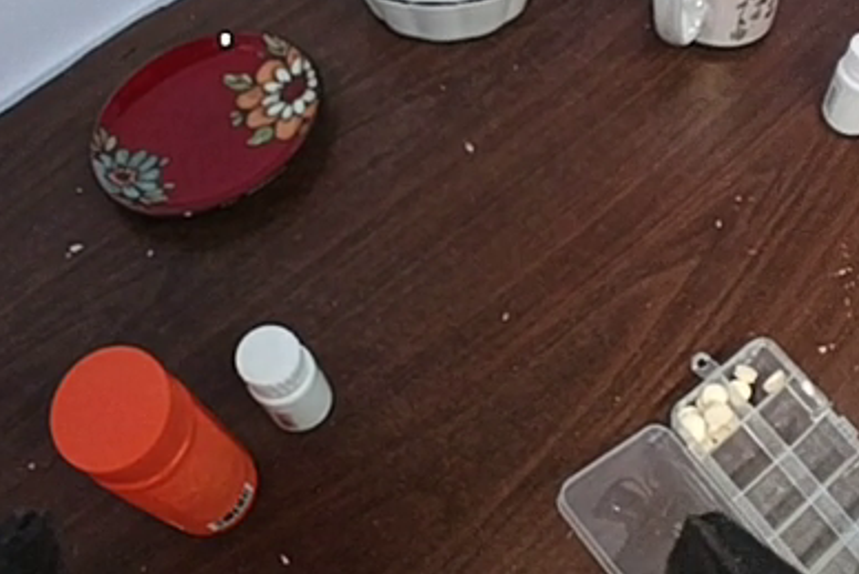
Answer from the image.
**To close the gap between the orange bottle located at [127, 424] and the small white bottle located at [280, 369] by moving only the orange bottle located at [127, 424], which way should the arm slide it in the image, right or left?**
Right.

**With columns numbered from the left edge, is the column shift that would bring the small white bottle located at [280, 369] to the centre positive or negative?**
Positive.

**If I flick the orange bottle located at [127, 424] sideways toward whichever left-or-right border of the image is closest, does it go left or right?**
Left.

